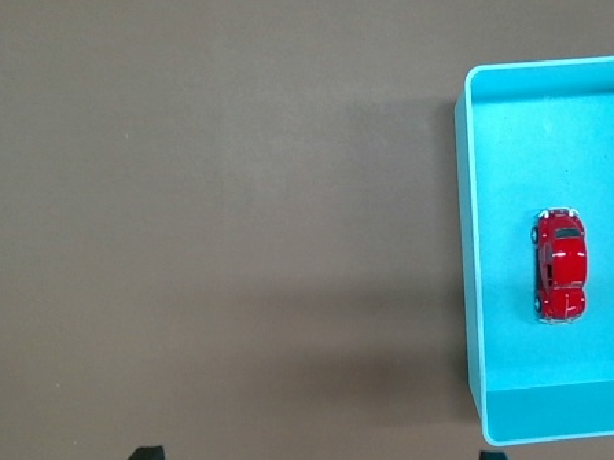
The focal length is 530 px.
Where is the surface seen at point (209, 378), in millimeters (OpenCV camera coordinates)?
(-100, 155, 555)

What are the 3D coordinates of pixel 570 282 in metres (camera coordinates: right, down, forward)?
(0.247, 0.048, 0.472)

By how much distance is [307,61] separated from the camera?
1.726ft

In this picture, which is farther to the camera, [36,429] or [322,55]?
[36,429]

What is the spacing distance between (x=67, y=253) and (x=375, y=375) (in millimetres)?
335

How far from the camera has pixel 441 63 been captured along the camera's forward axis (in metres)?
0.51

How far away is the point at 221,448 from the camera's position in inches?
21.98

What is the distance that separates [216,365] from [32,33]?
36.7 cm

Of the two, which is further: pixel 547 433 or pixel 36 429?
pixel 36 429

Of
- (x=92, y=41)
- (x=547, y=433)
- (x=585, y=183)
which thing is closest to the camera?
(x=547, y=433)

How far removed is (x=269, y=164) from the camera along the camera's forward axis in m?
0.54

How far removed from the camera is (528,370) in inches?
20.66

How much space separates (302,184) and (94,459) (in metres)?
0.37

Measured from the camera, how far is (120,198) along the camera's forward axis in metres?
0.55

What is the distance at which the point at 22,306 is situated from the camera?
56.6 cm

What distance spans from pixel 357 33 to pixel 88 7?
0.26 meters

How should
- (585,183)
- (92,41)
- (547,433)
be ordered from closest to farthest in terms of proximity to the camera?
(547,433) → (585,183) → (92,41)

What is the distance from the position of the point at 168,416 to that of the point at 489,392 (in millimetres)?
339

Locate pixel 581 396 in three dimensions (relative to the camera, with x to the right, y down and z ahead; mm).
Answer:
(274, 166, 494)

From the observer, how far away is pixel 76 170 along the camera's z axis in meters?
0.55

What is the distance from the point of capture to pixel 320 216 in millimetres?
534

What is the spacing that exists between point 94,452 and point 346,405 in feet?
0.90

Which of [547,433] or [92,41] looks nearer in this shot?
[547,433]
